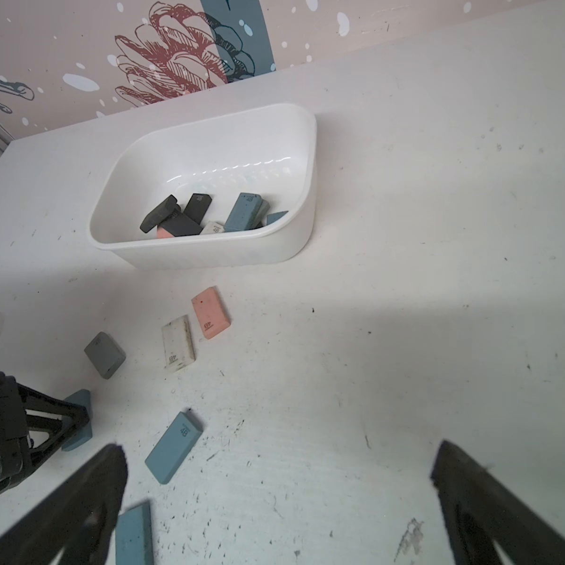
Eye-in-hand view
Which half of the frame is the better place to drop a tool that must not touch the dark grey eraser at (104, 351), left or right?
Right

Trimming the picture from its right side, which would disappear sooner: the pink eraser at (208, 307) or the dark grey eraser at (104, 351)?
The pink eraser

If you push the blue eraser at (177, 442) sideways from its left side, as seen from the camera, does it move away from the gripper or toward the gripper?
Toward the gripper

Someone sharing the camera's viewpoint is told to glance toward the dirty white eraser at (177, 332). With 12 o'clock straight ahead, should they glance nearer 9 o'clock or 3 o'clock?
9 o'clock

